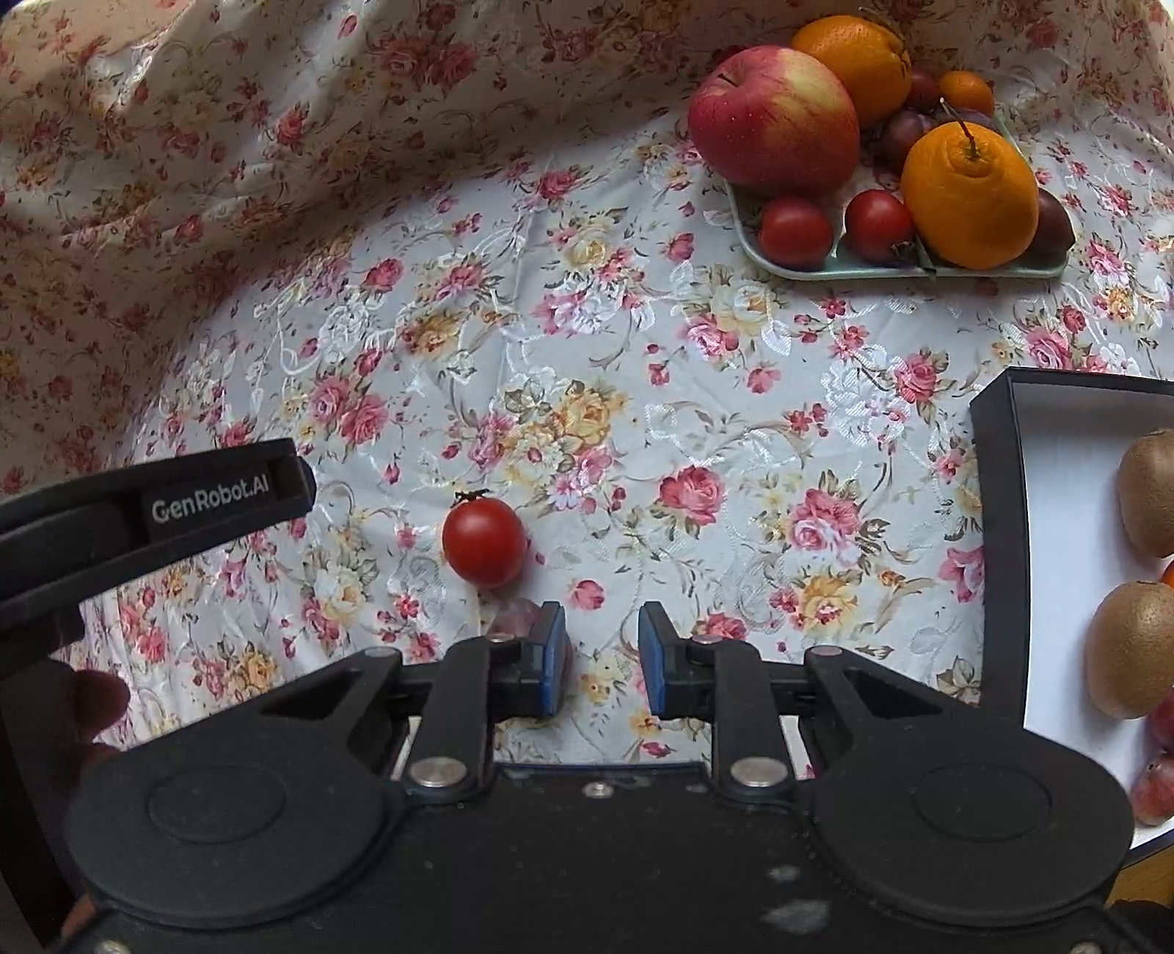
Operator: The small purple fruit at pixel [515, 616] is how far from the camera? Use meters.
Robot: Around 0.198 meters
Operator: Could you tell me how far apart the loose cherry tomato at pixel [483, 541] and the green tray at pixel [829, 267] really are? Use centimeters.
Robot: Around 19.2 centimeters
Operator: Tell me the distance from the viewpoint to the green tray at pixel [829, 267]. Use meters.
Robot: Around 0.221 meters
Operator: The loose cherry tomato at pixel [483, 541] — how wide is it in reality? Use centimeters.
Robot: Around 3.6 centimeters
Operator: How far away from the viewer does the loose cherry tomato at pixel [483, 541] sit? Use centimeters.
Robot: Around 20.4 centimeters
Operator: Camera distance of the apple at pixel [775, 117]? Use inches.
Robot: Around 6.8 inches
